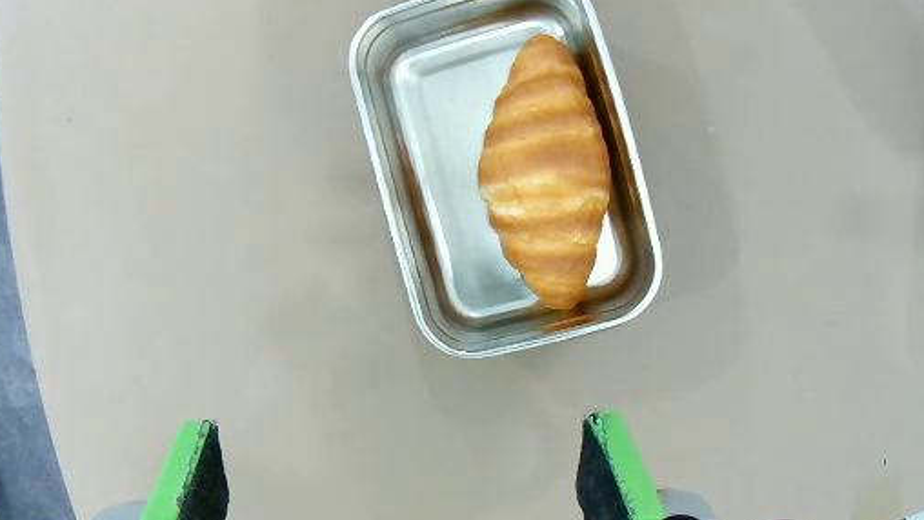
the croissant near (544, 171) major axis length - 14.7 centimetres.
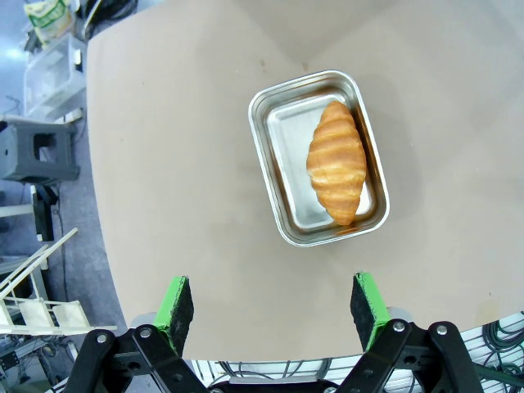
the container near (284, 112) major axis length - 19.0 centimetres.
